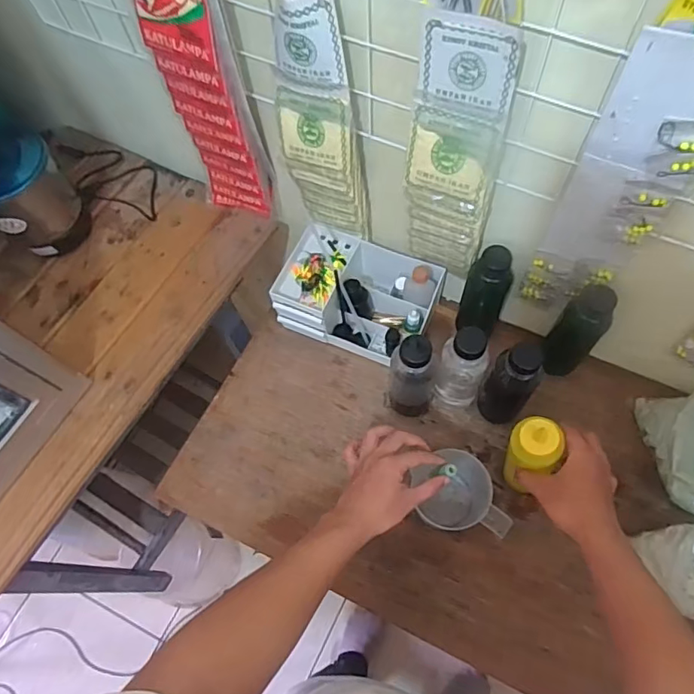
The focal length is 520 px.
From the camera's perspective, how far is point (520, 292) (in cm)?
74.7

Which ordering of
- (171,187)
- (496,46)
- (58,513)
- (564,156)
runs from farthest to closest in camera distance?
(171,187) → (58,513) → (564,156) → (496,46)

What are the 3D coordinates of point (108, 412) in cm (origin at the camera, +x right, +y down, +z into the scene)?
(-33.2, 9.6, 73.2)

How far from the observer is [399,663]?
3.966 ft

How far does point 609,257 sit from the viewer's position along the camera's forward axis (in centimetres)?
61.3

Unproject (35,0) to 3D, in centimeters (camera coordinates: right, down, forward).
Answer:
(-39.9, -44.1, 72.8)

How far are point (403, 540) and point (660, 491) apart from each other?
0.371 m

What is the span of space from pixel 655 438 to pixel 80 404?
0.812m

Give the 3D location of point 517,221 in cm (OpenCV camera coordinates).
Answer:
(22.2, -15.8, 67.8)

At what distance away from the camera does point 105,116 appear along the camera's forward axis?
0.891 metres

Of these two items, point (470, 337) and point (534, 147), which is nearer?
point (534, 147)

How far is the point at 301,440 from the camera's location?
2.595ft

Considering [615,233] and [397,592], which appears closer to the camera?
[615,233]

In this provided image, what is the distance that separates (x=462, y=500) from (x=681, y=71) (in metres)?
0.544

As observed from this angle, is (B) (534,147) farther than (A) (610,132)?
Yes

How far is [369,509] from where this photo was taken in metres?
0.560

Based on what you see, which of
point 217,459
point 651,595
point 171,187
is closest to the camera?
point 651,595

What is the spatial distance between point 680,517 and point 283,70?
75.0 cm

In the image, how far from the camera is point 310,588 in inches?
18.75

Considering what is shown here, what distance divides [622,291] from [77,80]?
0.876 meters

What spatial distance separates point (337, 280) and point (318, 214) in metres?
0.104

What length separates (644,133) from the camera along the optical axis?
45.9 cm

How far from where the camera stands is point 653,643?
14.82 inches
